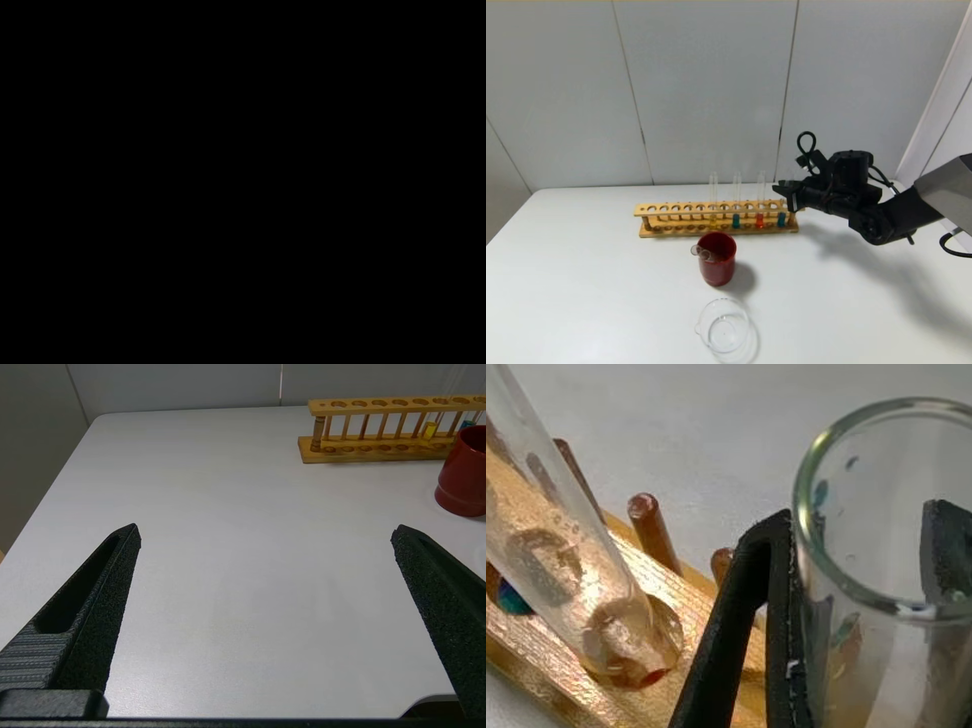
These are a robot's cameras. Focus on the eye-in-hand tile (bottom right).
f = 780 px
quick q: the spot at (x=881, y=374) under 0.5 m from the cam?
yes
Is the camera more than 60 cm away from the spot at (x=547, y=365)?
no
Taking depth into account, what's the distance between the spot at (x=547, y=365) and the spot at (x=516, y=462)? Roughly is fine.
~24 cm
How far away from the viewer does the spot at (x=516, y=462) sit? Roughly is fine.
~11 cm
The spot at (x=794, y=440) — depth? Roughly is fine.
~30 cm
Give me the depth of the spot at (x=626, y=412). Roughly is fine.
~32 cm
